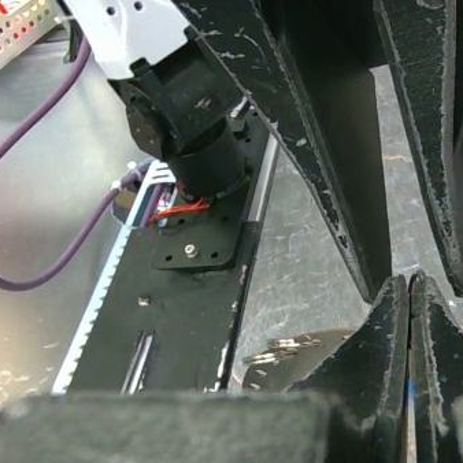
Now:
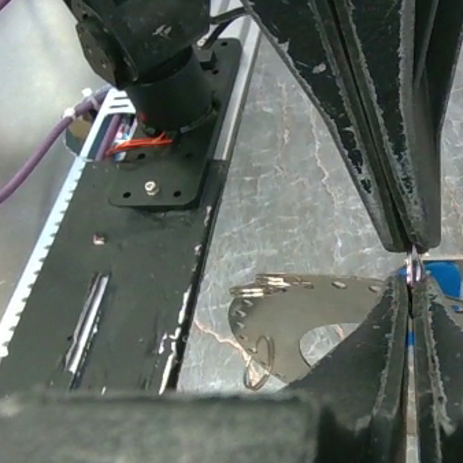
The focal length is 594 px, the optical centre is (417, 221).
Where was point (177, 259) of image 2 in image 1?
[215, 317]
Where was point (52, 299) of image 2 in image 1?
[102, 358]
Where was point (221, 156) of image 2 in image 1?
[254, 218]
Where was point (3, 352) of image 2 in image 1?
hidden
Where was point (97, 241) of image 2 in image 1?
[142, 303]
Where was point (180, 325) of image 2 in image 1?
[219, 379]
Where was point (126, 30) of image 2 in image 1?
[172, 106]
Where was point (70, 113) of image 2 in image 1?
[117, 185]
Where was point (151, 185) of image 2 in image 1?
[190, 248]
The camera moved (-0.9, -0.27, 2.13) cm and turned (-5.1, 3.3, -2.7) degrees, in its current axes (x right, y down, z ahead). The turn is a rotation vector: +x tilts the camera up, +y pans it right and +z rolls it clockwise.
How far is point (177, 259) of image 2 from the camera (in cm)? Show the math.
In image 1: (215, 317)
Lens distortion: small
With the camera's turn undone = (215, 317) rotated by (5.1, -3.3, 2.7) degrees = (175, 254)
Disparity in y = 254 - 259 = -5 px, too small to triangulate
Depth by eye ≈ 42.7 cm
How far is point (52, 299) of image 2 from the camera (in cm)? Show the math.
In image 1: (102, 358)
Lens distortion: small
With the camera's turn undone = (102, 358) rotated by (5.1, -3.3, 2.7) degrees = (57, 291)
Disparity in y = 291 - 299 = -8 px, too small to triangulate
Depth by eye ≈ 41.1 cm
